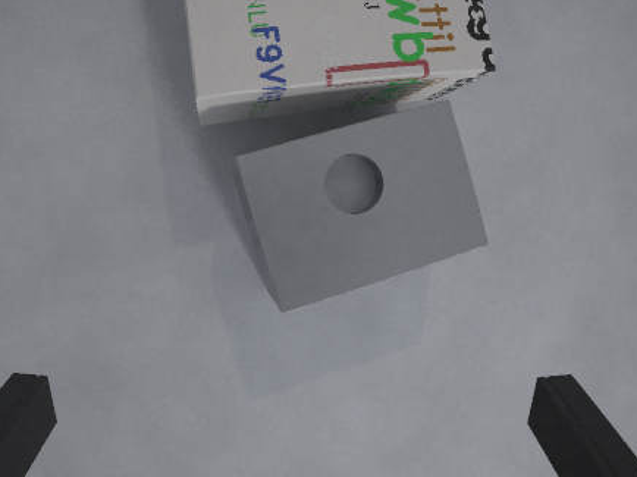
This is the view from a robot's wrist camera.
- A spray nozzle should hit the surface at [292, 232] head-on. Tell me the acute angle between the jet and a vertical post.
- 0°
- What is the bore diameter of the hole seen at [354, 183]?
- 20 mm
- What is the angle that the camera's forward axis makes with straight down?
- 11°
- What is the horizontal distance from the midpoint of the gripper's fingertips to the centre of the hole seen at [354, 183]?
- 55 mm
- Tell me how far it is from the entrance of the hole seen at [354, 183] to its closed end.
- 9 mm
